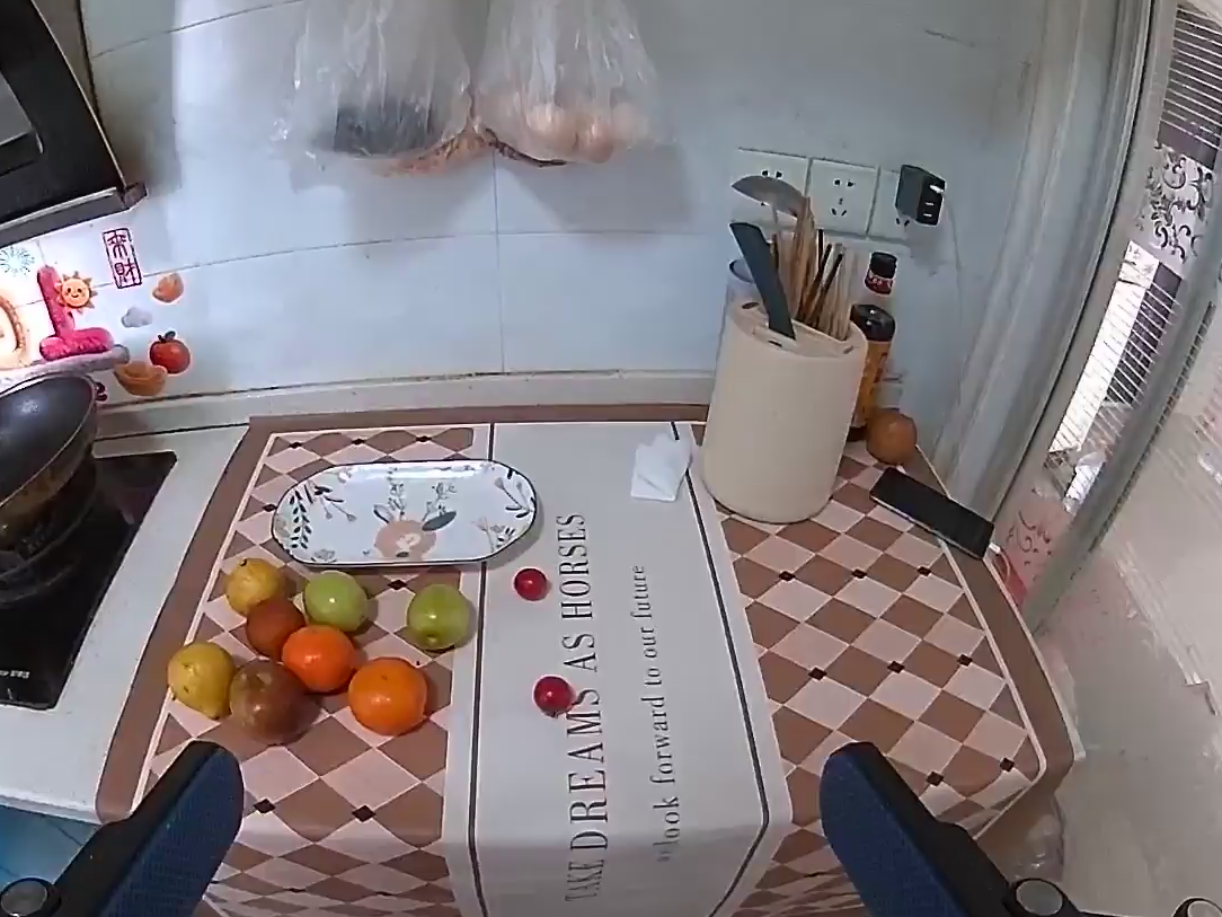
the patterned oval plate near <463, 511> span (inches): 11.1
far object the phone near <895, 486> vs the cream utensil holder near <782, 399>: phone
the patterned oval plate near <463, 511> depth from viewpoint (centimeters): 73.7
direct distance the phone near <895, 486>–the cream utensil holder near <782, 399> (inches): 9.7
